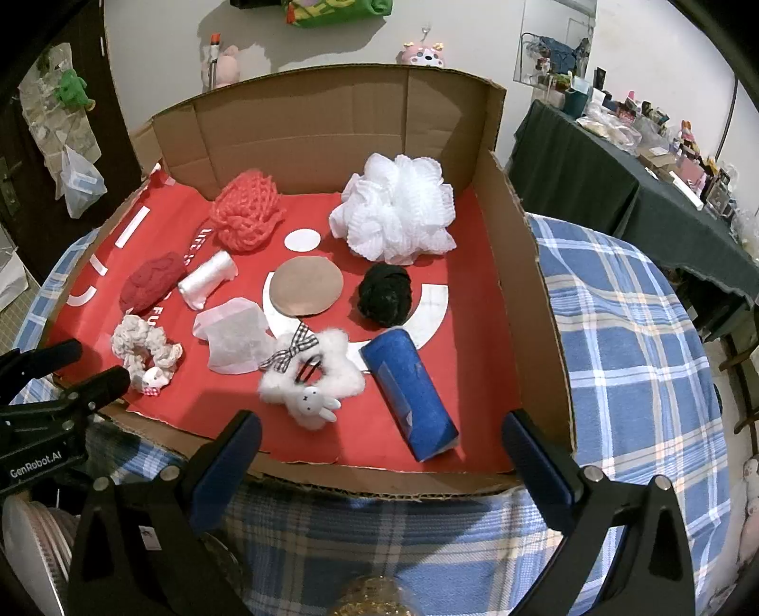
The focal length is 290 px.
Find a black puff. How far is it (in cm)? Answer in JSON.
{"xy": [385, 285], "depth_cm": 17.1}
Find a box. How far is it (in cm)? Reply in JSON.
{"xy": [309, 127], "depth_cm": 21.7}
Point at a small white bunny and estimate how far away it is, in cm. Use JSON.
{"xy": [309, 407], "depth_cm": 14.1}
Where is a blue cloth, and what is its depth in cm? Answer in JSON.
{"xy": [459, 567], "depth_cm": 11.2}
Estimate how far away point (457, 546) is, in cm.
11.9
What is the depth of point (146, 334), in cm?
14.2
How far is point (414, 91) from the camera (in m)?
0.181
